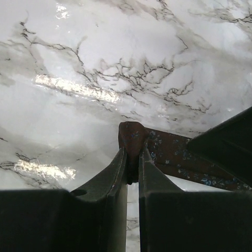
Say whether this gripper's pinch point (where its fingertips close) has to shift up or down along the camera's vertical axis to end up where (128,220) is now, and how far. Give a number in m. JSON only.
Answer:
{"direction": "down", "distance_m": 0.074}

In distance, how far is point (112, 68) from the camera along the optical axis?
0.664 ft

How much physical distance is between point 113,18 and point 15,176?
0.176 meters

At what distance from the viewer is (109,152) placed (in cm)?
20.3

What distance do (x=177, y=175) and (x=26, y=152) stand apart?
0.479 feet

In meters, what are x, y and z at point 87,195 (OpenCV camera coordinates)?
(-0.013, 0.024, 0.072)

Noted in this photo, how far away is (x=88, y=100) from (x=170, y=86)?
0.272ft

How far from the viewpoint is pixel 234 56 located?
213 mm

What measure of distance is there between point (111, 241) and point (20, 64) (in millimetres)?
180

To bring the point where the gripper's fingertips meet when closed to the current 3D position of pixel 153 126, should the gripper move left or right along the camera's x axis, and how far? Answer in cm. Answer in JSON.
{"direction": "right", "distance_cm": 2.2}

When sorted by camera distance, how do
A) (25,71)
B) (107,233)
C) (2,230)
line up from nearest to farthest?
(2,230)
(107,233)
(25,71)

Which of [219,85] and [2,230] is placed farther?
[219,85]

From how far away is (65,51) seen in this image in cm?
19.9

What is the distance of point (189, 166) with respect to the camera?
0.201m

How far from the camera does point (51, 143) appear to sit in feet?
0.651

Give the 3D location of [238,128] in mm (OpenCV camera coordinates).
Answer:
(84, 1, 146)

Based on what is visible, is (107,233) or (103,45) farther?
(103,45)

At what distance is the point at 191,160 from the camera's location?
20.0 centimetres

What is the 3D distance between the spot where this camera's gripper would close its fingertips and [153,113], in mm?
70

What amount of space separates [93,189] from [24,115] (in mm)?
146

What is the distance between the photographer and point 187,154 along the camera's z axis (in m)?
0.200

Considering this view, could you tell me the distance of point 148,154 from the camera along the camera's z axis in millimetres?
132

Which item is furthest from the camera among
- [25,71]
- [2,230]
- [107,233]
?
[25,71]

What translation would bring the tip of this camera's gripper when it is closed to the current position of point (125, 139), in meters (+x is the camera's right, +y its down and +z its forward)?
(-0.007, -0.011, 0.006)

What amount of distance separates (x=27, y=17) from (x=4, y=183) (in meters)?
0.154

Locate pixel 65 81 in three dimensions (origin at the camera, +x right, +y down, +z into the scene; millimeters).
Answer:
(-57, -42, 199)

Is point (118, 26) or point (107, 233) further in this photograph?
point (118, 26)
